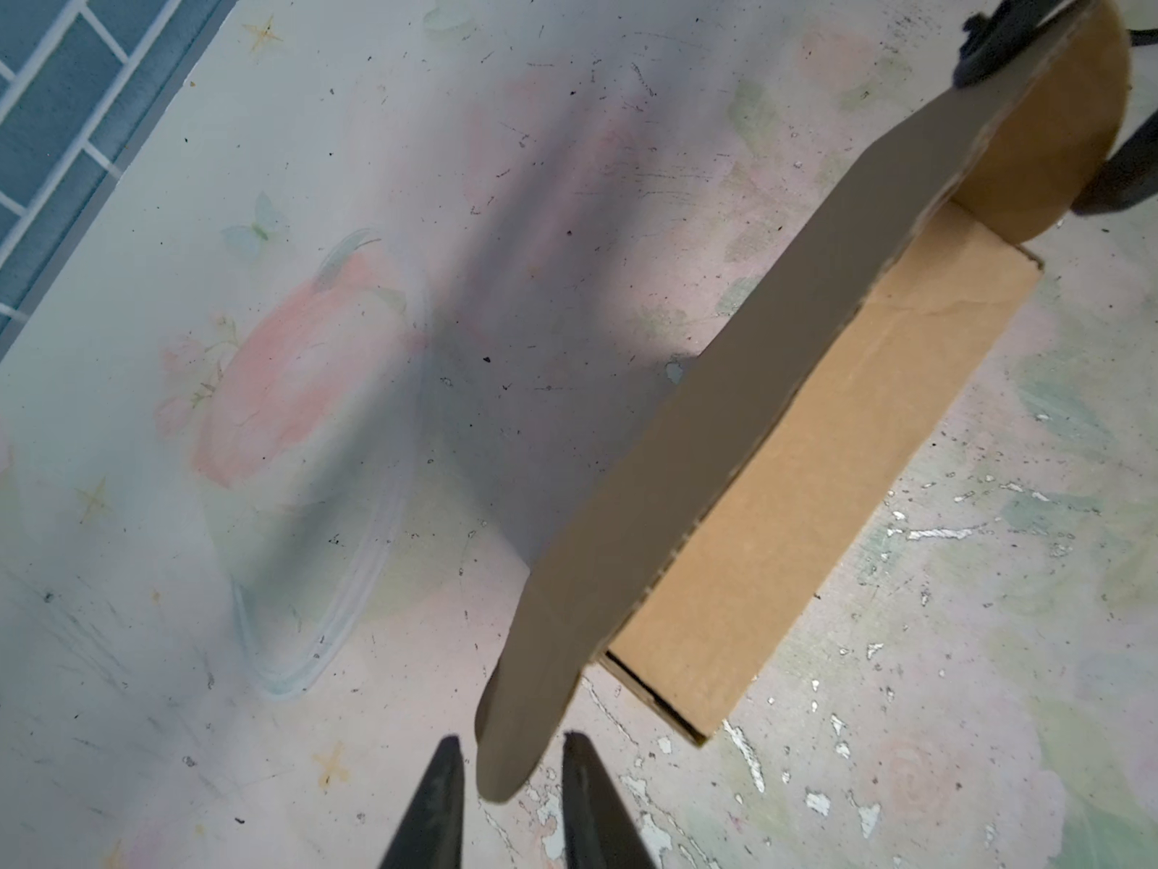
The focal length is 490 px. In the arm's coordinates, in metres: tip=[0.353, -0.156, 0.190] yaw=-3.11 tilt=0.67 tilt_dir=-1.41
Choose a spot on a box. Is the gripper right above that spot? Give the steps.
Box: pixel (757, 499)
Where the gripper would land: (505, 757)
Gap right in the image ≈ 0.063 m
Gap up in the image ≈ 0.050 m
Image right, in the arm's axes = (cos(yaw), sin(yaw)) = (cos(-3.11), sin(-3.11)) = (-1.000, -0.032)
Image up, in the arm's axes = (-sin(yaw), cos(yaw)) = (0.032, -1.000)
Move = gap right × image right + gap up × image up = 0.063 × (-1.000, -0.032) + 0.050 × (0.032, -1.000) = (-0.061, -0.052) m
New position = tip + move = (0.353, -0.156) + (-0.061, -0.052) = (0.292, -0.208) m
Length of the move = √((-0.061)² + (-0.052)²) = 0.080 m
Lined up (within 0.02 m)? 0.080 ≥ 0.02, so no
